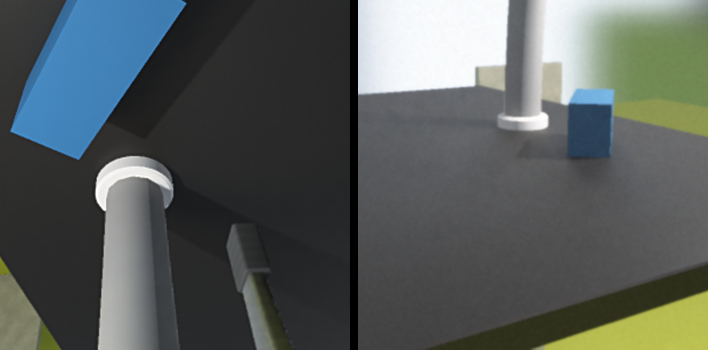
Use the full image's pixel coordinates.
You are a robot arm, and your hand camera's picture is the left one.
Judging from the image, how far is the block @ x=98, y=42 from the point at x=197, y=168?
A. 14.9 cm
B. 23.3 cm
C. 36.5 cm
B
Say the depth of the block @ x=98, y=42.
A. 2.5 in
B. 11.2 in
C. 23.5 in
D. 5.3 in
B
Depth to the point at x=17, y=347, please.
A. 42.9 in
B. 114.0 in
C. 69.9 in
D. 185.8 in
C
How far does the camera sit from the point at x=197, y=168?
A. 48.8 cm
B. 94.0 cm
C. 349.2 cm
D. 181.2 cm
A
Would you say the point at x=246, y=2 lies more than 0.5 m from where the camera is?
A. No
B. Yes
A
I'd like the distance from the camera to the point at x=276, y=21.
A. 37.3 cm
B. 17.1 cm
A
